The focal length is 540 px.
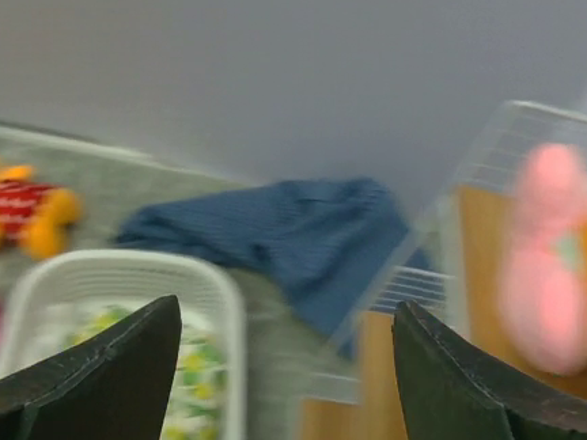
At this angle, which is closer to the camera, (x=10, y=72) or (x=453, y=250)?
(x=453, y=250)

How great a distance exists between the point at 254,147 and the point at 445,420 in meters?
0.72

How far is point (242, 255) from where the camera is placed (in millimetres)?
715

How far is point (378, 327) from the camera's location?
17.54 inches

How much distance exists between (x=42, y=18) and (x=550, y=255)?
65.0 cm

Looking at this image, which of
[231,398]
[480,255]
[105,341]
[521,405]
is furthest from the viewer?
[231,398]

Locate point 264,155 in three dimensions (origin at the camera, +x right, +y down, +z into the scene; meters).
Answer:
(-0.043, -0.095, 0.800)

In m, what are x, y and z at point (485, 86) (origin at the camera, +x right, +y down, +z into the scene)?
(0.239, -0.166, 0.665)

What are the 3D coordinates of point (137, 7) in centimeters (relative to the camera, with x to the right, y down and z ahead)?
(-18.0, -24.5, 62.9)

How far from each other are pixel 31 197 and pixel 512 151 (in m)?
0.57

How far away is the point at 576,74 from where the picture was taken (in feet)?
2.09

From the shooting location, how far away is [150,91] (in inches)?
28.66

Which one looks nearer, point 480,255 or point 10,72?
point 480,255

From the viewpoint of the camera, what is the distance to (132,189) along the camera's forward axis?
0.79 m

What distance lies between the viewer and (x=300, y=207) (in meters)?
0.80

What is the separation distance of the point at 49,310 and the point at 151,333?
21.09 inches

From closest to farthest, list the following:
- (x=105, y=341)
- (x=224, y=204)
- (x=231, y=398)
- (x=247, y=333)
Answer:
1. (x=105, y=341)
2. (x=231, y=398)
3. (x=247, y=333)
4. (x=224, y=204)

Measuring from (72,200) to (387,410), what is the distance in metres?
0.51

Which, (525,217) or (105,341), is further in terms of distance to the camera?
(525,217)

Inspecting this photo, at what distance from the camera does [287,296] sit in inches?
26.42

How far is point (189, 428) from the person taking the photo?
52.9cm

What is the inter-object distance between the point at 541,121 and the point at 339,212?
44.7 cm

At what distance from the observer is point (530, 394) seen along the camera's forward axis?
0.08 metres
